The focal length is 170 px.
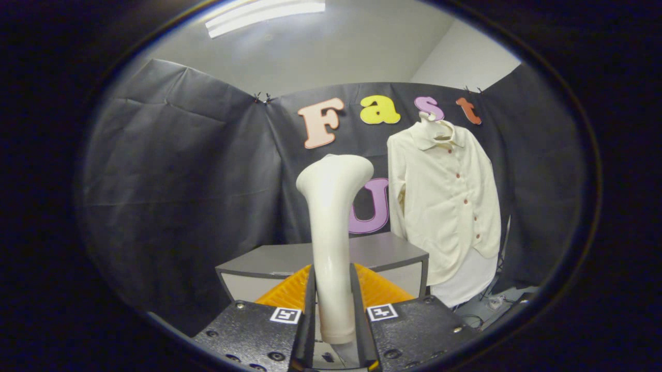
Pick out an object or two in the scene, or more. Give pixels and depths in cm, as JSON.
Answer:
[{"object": "cream-white garment steamer", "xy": [332, 227], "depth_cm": 14.1}, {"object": "cream button-up shirt", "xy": [445, 206], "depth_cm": 43.7}, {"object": "grey cabinet", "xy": [385, 256], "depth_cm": 35.0}]

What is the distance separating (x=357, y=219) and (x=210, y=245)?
67.2cm

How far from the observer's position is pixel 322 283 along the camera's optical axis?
116 mm

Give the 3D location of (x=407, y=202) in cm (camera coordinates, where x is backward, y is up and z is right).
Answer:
(-45.7, -3.3, 20.8)

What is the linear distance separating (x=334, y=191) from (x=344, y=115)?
853 millimetres

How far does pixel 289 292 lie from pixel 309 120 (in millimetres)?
936

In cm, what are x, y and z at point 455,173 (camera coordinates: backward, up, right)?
(-45.6, 7.2, 39.9)

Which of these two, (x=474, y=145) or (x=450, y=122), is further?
(x=450, y=122)

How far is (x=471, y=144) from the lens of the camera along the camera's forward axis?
47.9 cm

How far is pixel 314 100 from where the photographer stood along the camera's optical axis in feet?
2.874

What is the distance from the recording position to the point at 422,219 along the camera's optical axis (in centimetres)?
43.3

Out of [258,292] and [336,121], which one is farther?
[336,121]

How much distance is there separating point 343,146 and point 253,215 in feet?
1.860

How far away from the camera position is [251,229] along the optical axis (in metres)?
0.596

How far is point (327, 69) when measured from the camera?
1620mm

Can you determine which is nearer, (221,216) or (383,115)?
(221,216)

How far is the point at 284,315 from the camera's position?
0.059 m

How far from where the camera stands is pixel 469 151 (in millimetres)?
472
